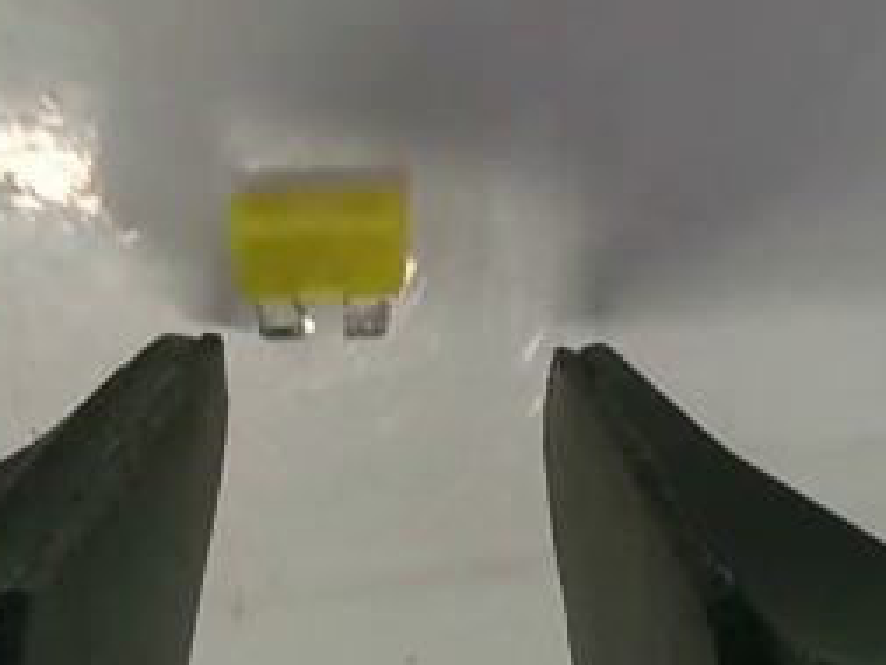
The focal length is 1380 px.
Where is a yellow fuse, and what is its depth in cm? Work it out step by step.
Pixel: (316, 236)
Opposite edges: (232, 255), (407, 255)
Size in pixels = 407 - 232 = 175 px
True size ≈ 1.9 cm
Distance from the camera = focal length × true size / size in pixels = 1380 × 1.9 / 175 = 15.0 cm
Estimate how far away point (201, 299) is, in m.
0.156
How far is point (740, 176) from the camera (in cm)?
15.0
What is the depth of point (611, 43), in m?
0.141
